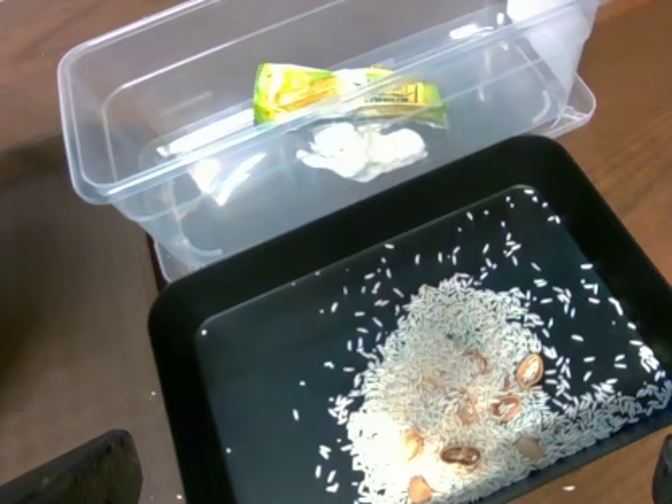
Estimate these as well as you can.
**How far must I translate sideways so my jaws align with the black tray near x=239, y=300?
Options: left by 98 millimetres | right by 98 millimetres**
left by 98 millimetres

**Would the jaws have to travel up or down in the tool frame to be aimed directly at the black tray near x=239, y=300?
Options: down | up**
down

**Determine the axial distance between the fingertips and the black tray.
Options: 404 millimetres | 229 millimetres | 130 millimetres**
229 millimetres

